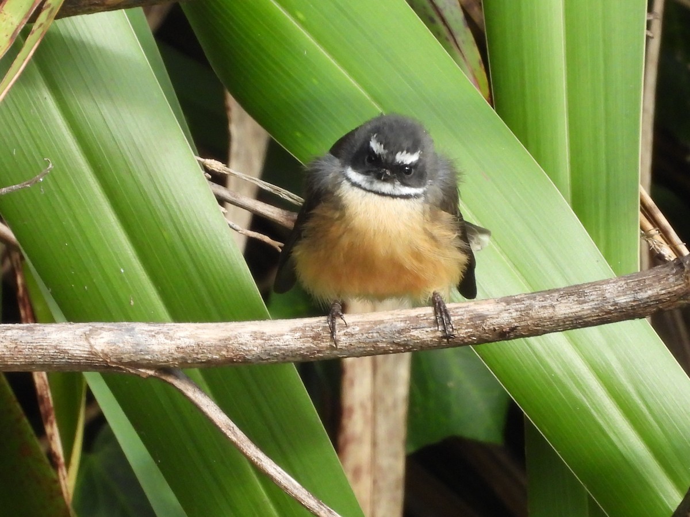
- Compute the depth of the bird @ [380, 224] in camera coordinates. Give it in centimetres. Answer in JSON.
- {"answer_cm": 30.3}
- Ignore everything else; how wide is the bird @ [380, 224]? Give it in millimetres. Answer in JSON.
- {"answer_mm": 53}
